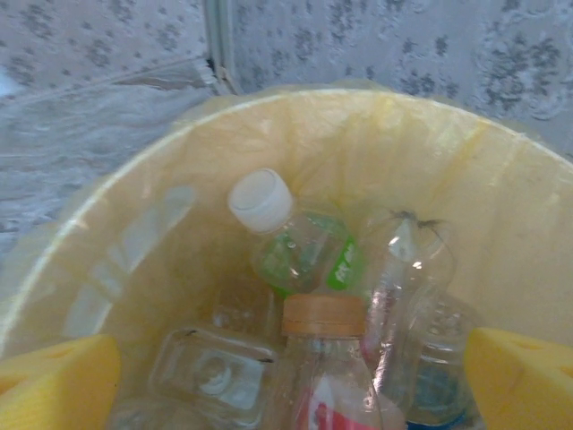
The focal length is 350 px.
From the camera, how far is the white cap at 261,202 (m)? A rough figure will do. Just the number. 0.18
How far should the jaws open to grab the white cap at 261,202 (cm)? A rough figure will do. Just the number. 3
